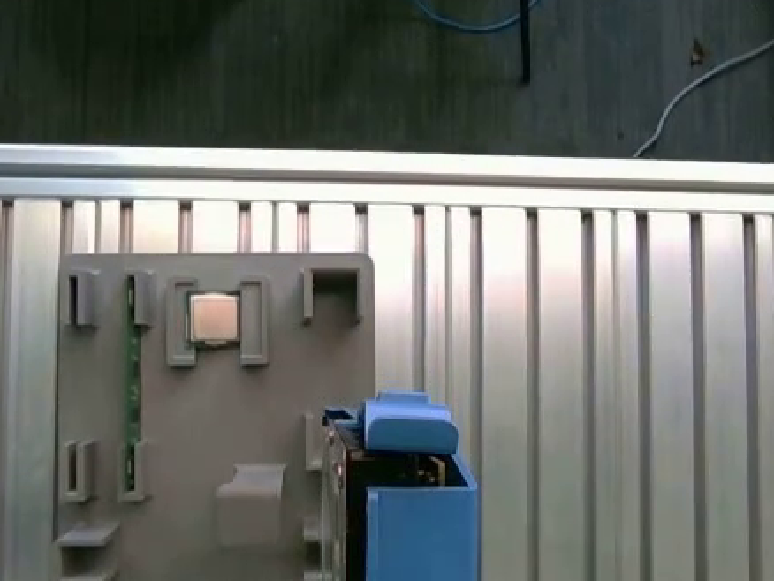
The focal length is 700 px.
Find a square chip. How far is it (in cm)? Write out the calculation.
Location: (214, 320)
Endpoints: (213, 294), (213, 347)
Size in the image = 347 - 294 = 53 px
Real size ≈ 3.4 cm
Depth = focal length * real size / size in the image = 700 * 3.4 / 53 = 44.9 cm
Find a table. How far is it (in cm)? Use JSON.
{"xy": [665, 449], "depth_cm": 48.3}
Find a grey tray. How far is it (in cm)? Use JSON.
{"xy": [207, 449], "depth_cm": 45.7}
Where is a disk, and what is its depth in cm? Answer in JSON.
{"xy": [417, 535], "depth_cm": 12.4}
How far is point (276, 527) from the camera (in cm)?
32.4
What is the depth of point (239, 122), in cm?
129.5
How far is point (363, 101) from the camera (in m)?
1.311
